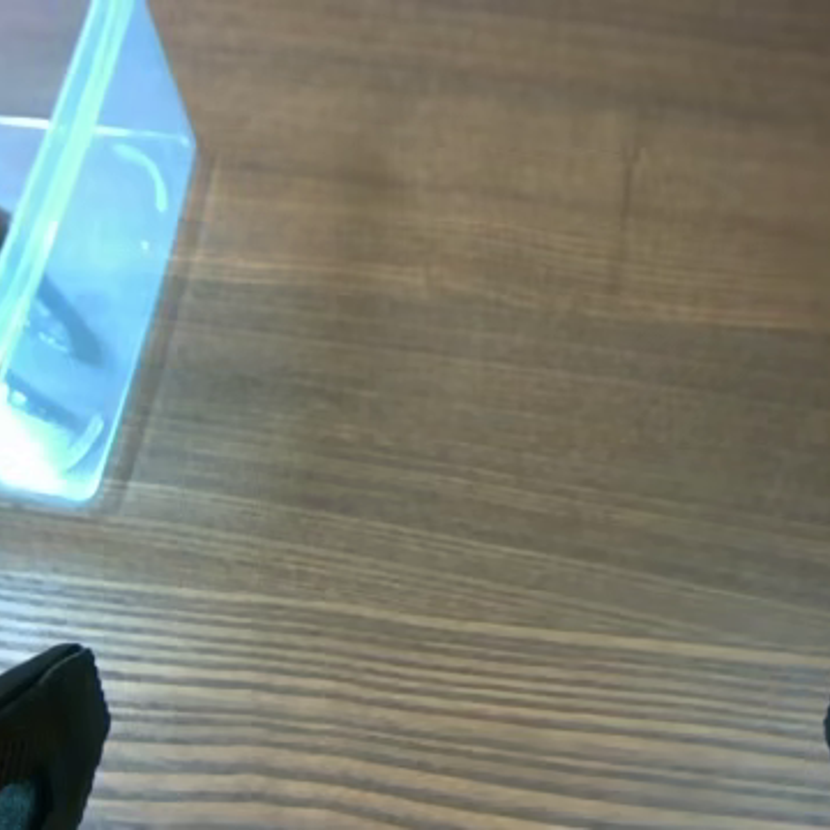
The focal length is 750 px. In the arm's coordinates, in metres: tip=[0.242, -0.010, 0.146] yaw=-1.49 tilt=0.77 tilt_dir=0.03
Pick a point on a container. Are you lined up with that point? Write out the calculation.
Container: pixel (14, 88)
Where the gripper would land if lowered straight down: (447, 682)
Gap right in the picture ≈ -0.191 m
Gap up in the picture ≈ 0.242 m
Picture right, in the arm's axes = (cos(yaw), sin(yaw)) = (cos(-1.49), sin(-1.49)) = (0.081, -0.997)
Picture up, in the arm's axes = (-sin(yaw), cos(yaw)) = (0.997, 0.081)
Move = gap right * picture right + gap up * picture up = -0.191 * (0.081, -0.997) + 0.242 * (0.997, 0.081) = (0.226, 0.210) m
Goal = tip + move = (0.242, -0.010) + (0.226, 0.210) = (0.468, 0.200) m
Distance to move = sqrt(0.226^2 + 0.210^2) = 0.309 m
Lined up (within 0.02 m)? 0.309 >= 0.02, so no
